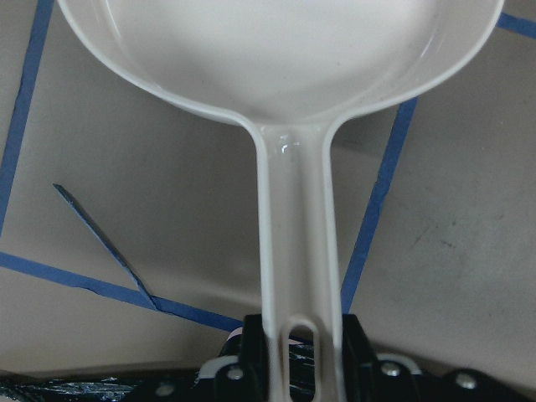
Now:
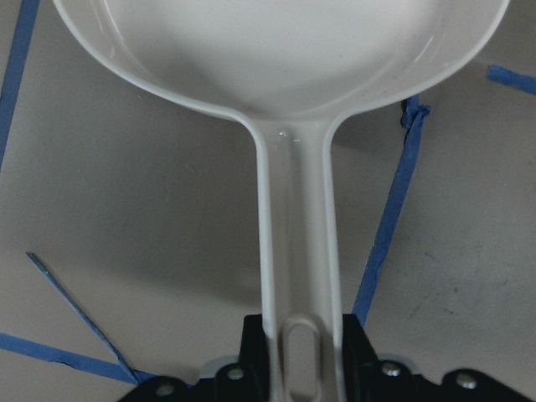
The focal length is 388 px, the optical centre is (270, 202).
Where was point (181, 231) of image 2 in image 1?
[196, 165]
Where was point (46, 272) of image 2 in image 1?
[71, 203]
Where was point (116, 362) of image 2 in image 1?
[136, 288]
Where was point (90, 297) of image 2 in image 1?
[112, 227]
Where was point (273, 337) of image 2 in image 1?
moved
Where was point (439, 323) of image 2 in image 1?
[438, 253]
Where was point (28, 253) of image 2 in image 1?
[55, 185]
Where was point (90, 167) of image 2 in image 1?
[111, 104]
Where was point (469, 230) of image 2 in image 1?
[467, 164]
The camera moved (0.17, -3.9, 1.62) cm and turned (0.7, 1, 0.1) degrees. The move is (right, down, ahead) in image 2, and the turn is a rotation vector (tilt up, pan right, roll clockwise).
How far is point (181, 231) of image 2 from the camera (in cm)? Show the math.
Match in image 1: (196, 165)
Lens distortion: small
Without the rotation = (196, 165) rotated by (-0.7, -1, -0.1) degrees = (189, 170)
Disparity in y = 170 - 231 = -61 px
Pixels from centre = 170 - 202 = -32 px
Depth = (focal length × move down - pixels from centre × move ahead) / disparity = (388 × (-3.9) - (-32) × 1.62) / (-61) = (-1513.2 - (-51.84)) / (-61) = -1461.36 / (-61) = 24.0 cm
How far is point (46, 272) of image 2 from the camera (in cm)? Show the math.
Match in image 1: (71, 203)
Lens distortion: small
Without the rotation = (71, 203) rotated by (-0.7, -1, -0.1) degrees = (62, 208)
Disparity in y = 208 - 272 = -64 px
Pixels from centre = 208 - 202 = 6 px
Depth = (focal length × move down - pixels from centre × move ahead) / disparity = (388 × (-3.9) - 6 × 1.62) / (-64) = (-1513.2 - 9.72) / (-64) = -1522.92 / (-64) = 23.8 cm
